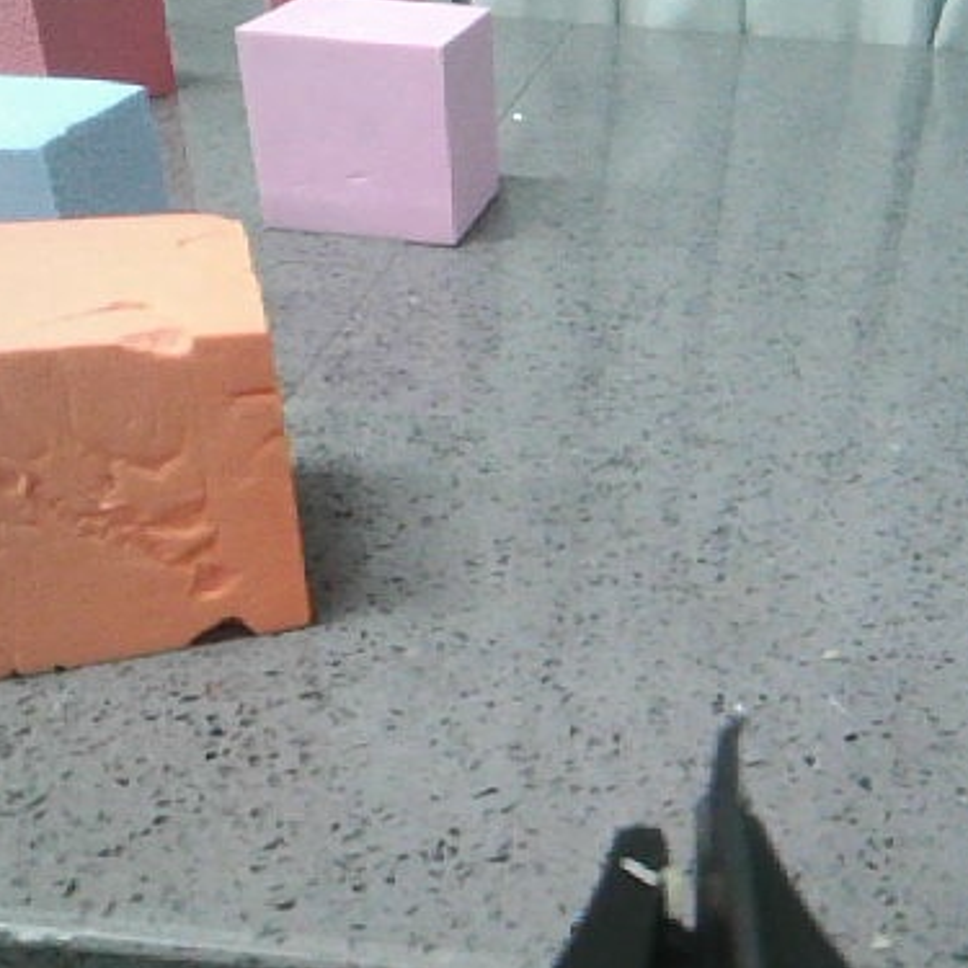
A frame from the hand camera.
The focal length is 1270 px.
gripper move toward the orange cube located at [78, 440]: 3.8 inches to the left / 0.7 inches up / 3.9 inches forward
